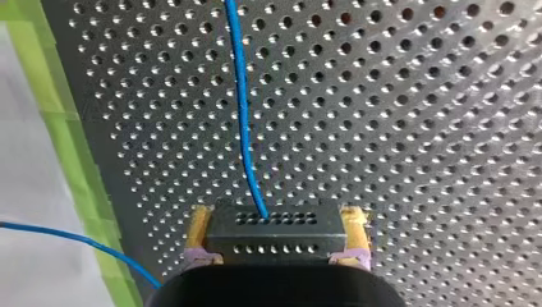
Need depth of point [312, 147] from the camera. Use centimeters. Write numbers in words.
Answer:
Thirty-two centimetres.
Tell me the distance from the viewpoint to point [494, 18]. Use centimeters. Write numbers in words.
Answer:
Twenty-five centimetres.
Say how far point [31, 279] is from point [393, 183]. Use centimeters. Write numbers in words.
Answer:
Fifty centimetres.
